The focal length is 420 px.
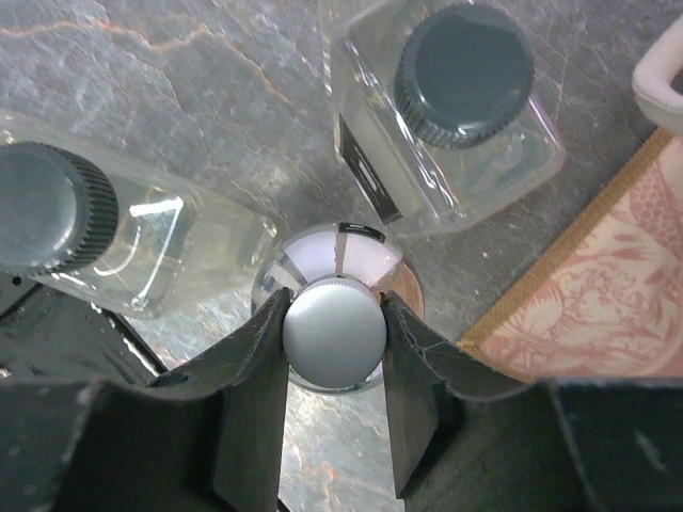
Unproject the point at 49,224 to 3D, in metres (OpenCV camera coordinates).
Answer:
(-0.074, -0.008, 0.105)

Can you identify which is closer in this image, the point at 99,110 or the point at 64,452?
the point at 64,452

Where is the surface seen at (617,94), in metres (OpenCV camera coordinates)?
(0.190, -0.113, 0.284)

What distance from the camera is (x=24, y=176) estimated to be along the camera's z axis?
0.105 m

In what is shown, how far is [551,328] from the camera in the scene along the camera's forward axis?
0.276 meters

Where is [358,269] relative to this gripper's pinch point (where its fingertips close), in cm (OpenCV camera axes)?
(0.8, -1.2, 1.5)

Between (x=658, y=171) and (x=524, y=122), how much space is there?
0.219m

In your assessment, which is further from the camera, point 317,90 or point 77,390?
point 317,90

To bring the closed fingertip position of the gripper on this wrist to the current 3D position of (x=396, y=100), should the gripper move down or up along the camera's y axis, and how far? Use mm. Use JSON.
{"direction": "up", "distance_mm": 61}

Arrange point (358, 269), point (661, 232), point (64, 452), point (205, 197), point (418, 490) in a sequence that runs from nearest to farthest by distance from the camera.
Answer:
point (64, 452) < point (418, 490) < point (205, 197) < point (358, 269) < point (661, 232)

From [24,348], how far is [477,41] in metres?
0.330

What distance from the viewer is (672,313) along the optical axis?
0.278 metres

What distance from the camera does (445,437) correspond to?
61mm

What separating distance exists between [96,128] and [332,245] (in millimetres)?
217

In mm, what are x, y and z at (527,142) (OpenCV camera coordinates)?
(55, -34, 123)

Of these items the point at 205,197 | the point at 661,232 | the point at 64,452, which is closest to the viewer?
the point at 64,452

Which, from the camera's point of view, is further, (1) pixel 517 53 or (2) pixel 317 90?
(2) pixel 317 90

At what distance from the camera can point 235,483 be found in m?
0.070

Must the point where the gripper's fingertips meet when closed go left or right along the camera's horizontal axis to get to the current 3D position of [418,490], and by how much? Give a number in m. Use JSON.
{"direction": "right", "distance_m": 0.017}

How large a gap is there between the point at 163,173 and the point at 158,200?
0.587 ft

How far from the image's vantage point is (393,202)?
17.1 cm

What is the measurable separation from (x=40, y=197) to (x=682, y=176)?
1.137ft

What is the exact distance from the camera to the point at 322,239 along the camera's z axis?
172mm

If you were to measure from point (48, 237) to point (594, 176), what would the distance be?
0.313 meters

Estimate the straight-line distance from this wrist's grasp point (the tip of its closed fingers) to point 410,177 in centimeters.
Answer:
5.2

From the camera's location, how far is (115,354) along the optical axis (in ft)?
0.935

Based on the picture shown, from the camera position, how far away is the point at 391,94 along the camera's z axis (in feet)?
0.395
